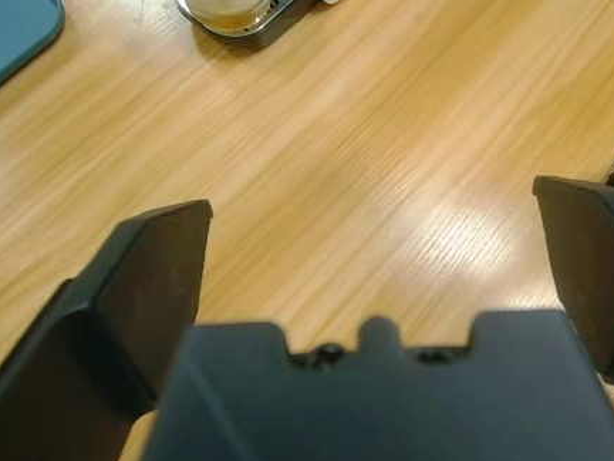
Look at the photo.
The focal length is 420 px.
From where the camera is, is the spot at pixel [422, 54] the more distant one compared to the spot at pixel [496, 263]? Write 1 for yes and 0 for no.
1

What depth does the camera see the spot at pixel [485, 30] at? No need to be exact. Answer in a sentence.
The spot at pixel [485, 30] sits 36 centimetres from the camera.

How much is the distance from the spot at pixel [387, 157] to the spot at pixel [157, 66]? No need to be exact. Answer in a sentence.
Going straight from the spot at pixel [387, 157] to the spot at pixel [157, 66] covers 20 centimetres.

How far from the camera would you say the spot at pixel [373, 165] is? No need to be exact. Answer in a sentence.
Seen from the camera, the spot at pixel [373, 165] lies at a depth of 33 centimetres.

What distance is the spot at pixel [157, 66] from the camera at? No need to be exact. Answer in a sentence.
In camera coordinates, the spot at pixel [157, 66] has a depth of 36 centimetres.

